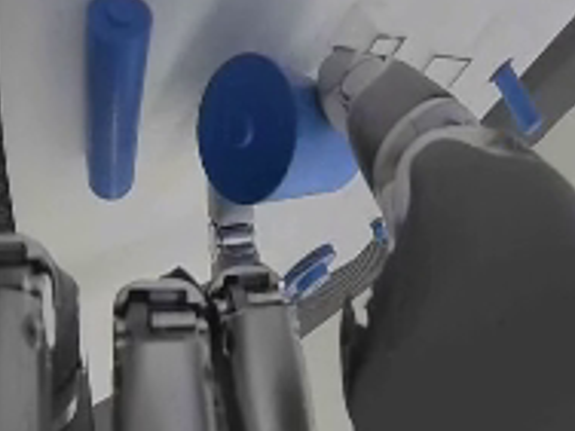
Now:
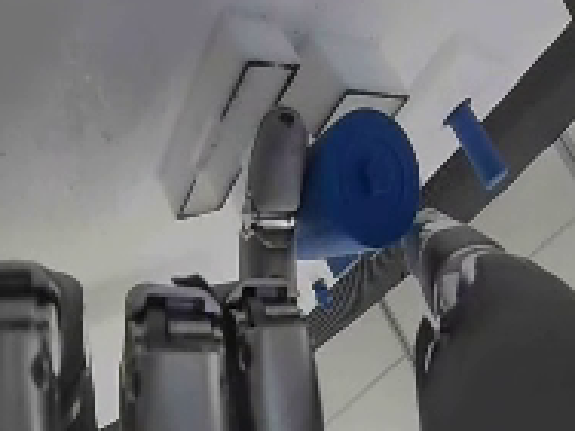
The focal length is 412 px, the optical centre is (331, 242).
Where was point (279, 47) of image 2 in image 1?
[393, 22]
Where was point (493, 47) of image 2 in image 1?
[531, 15]
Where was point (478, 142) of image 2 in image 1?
[517, 94]
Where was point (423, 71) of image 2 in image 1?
[477, 38]
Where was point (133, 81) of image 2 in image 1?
[295, 43]
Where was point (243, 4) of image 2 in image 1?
out of view
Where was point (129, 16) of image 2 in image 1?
out of view
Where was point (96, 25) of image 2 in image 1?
[284, 4]
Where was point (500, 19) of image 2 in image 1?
out of view
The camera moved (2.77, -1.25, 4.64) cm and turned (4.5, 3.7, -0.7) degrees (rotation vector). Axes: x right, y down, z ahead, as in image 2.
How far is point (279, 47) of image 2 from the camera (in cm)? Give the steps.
Match in image 1: (393, 22)
Lens distortion: too large to triangulate
Depth by eye ≈ 10.3 cm
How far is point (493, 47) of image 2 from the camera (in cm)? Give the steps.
Match in image 1: (531, 15)
Lens distortion: too large to triangulate
Depth by eye ≈ 21.2 cm
